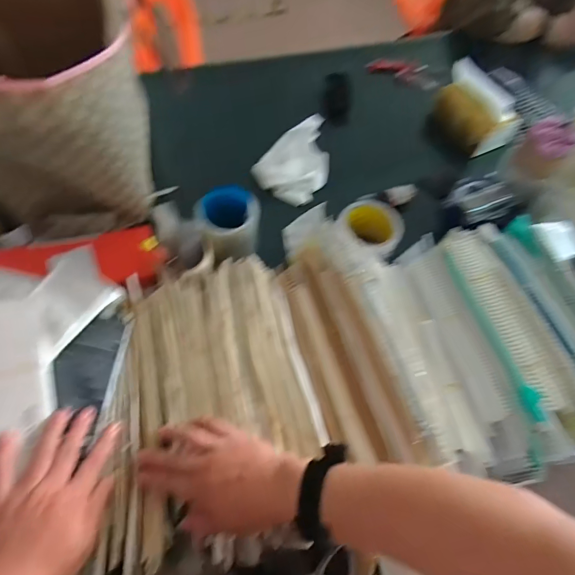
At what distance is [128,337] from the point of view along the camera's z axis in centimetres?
49.9

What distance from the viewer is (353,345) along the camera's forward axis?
51.5 centimetres

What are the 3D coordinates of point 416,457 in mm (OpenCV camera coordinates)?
(152, 200, 451)

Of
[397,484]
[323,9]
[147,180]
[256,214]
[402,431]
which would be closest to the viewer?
[397,484]

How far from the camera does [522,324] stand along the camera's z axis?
1.735 ft

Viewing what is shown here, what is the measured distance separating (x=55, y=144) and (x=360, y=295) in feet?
1.430

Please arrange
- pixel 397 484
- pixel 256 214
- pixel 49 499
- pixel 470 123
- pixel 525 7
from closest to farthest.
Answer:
pixel 397 484 → pixel 49 499 → pixel 256 214 → pixel 470 123 → pixel 525 7

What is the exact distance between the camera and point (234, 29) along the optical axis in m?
2.050

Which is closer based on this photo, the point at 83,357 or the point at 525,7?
the point at 83,357

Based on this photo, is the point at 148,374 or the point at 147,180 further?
the point at 147,180

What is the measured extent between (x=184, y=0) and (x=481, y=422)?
51.36 inches

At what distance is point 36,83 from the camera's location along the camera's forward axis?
0.394 meters

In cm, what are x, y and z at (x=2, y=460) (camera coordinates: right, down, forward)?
(-27.5, 16.7, 36.9)

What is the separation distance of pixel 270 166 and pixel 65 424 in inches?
21.40

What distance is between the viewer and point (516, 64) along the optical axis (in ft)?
3.323

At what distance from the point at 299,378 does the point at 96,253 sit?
36.4cm

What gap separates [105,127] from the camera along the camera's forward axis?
1.575 feet

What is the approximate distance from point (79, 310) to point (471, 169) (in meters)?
0.798

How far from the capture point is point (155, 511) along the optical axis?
0.406 meters

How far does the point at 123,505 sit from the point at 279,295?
305 mm

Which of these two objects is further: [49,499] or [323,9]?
[323,9]

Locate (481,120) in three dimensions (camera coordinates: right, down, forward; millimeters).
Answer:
(389, -335, 766)

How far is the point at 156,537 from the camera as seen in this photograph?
397mm
